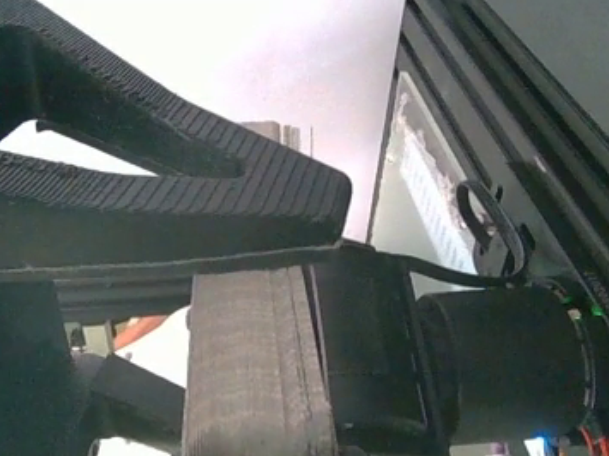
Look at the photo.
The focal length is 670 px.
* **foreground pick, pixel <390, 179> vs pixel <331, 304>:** pixel <331, 304>
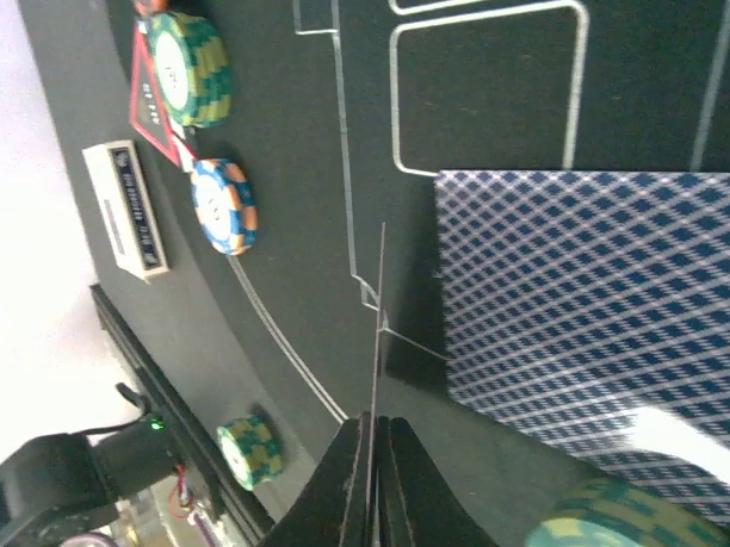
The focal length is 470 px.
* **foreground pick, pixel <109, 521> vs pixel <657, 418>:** pixel <657, 418>
